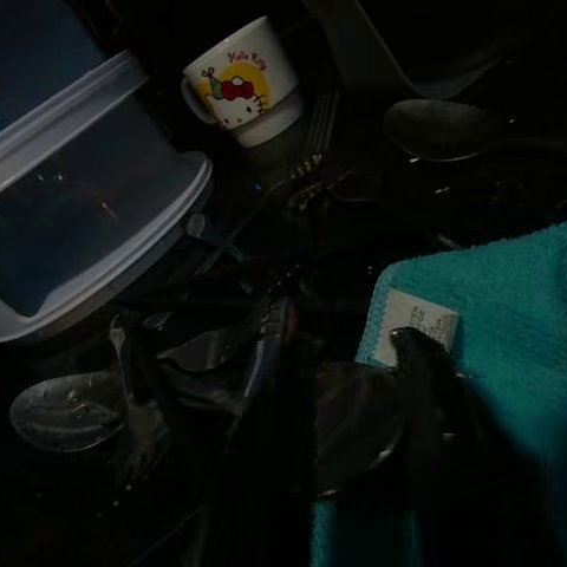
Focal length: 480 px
Q1. Work out which of the teal terry cloth and the white cartoon-print ceramic mug is closer to the camera.
A1. teal terry cloth

Q2. From end to end, how long is the metal spoon bowl (cm)?
A2. 6

Q3. Which is the more distant of the white care label and the metal spoon bowl?
A3. metal spoon bowl

Q4. how far between the teal terry cloth and the metal spoon bowl
Use cm.
A4. 18

